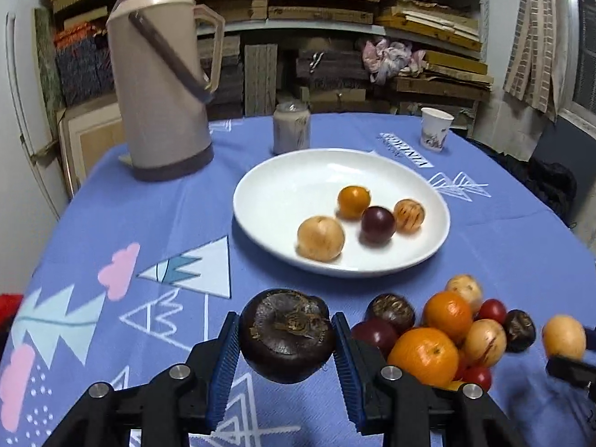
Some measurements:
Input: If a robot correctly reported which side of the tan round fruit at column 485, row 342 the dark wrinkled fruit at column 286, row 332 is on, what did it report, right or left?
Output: left
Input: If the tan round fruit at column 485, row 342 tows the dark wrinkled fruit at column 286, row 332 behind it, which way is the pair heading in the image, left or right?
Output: right
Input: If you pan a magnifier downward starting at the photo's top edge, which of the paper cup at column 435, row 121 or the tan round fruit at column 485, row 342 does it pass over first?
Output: the paper cup
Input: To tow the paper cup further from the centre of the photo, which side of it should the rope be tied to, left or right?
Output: right
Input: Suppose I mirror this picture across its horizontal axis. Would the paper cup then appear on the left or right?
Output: right
